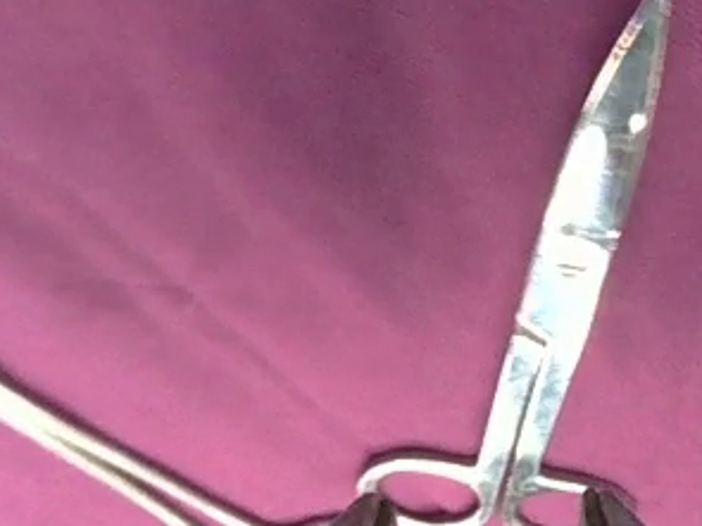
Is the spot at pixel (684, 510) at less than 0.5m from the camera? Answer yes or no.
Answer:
yes
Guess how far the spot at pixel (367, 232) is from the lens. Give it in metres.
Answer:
0.147
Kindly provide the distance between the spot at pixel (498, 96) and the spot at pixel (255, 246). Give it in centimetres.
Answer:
4.7
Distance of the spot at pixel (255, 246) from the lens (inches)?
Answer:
6.1
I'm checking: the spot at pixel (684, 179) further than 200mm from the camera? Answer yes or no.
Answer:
no
